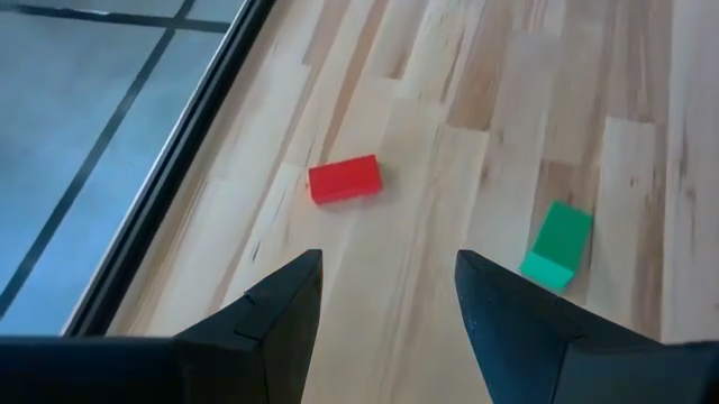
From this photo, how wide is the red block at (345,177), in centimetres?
3.2

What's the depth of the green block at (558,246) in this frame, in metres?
0.252

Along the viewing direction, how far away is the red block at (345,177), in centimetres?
31.1

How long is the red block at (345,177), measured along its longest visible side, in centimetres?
6.4

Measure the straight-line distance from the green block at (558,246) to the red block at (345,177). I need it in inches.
6.7

